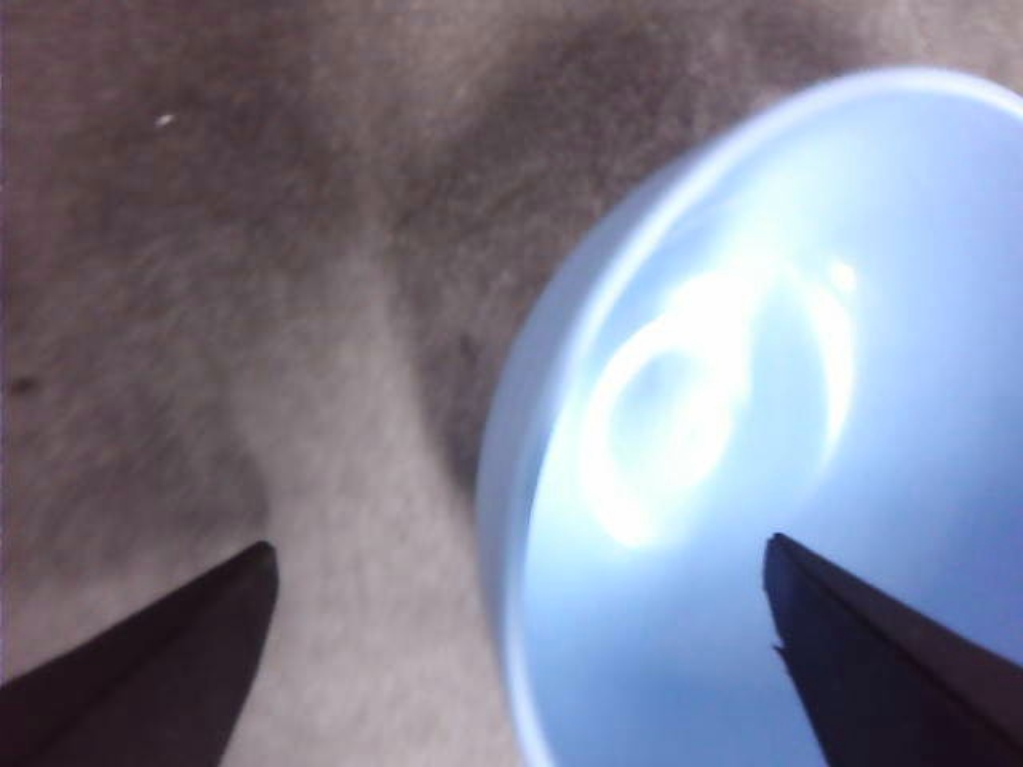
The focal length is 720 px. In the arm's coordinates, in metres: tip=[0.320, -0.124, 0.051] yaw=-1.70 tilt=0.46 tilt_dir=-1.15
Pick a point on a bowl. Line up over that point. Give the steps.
Bowl: at (768, 401)
Going straight down, the gripper lands at: (468, 506)
Error right in the image ≈ 0.066 m
Error up in the image ≈ 0.021 m
Image right, in the arm's axes = (cos(yaw), sin(yaw)) = (cos(-1.70), sin(-1.70)) = (-0.129, -0.992)
Image up, in the arm's axes = (-sin(yaw), cos(yaw)) = (0.992, -0.129)
Move = error right × image right + error up × image up = 0.066 × (-0.129, -0.992) + 0.021 × (0.992, -0.129) = (0.012, -0.068) m
Goal = tip + move = (0.320, -0.124) + (0.012, -0.068) = (0.332, -0.192) m
Length of the move = √(0.012² + (-0.068)²) = 0.069 m
Lined up to begin with (within 0.02 m)? 0.069 ≥ 0.02, so no
